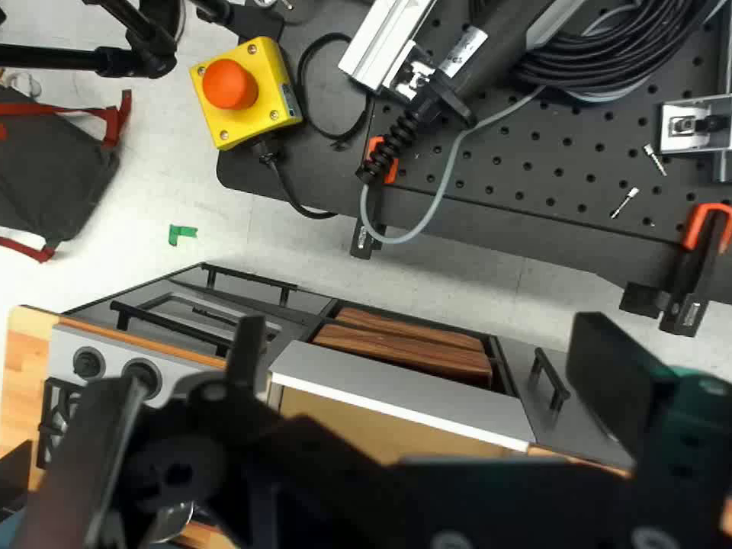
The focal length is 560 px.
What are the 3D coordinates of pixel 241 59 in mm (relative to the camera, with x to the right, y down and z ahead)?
(-109, -188, 482)

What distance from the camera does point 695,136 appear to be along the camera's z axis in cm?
46.0

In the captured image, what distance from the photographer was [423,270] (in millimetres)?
1278

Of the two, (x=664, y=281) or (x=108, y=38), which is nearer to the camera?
(x=664, y=281)

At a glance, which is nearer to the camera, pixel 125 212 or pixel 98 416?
pixel 98 416

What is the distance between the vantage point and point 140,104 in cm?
132.7

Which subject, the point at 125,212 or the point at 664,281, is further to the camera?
the point at 125,212

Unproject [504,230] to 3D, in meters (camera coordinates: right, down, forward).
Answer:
(0.124, -0.040, 0.518)

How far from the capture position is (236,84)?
1.527 feet

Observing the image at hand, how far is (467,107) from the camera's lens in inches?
17.89

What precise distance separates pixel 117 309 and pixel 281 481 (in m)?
0.855

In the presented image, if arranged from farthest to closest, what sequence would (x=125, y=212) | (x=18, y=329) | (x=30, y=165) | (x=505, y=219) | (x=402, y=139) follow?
(x=125, y=212), (x=30, y=165), (x=18, y=329), (x=505, y=219), (x=402, y=139)

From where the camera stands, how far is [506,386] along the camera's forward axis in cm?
94.2

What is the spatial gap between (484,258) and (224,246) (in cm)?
61.3

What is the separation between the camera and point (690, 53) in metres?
0.460

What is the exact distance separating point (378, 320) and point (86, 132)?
835mm

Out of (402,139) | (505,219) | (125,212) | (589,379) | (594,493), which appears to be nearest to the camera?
(594,493)

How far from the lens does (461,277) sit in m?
1.269

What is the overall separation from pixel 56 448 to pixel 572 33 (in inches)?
19.06

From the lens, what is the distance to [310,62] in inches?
20.09

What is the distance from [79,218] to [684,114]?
1.307 m

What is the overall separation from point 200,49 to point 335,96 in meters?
0.888

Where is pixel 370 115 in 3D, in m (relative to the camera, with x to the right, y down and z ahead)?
(0.004, -0.145, 0.511)
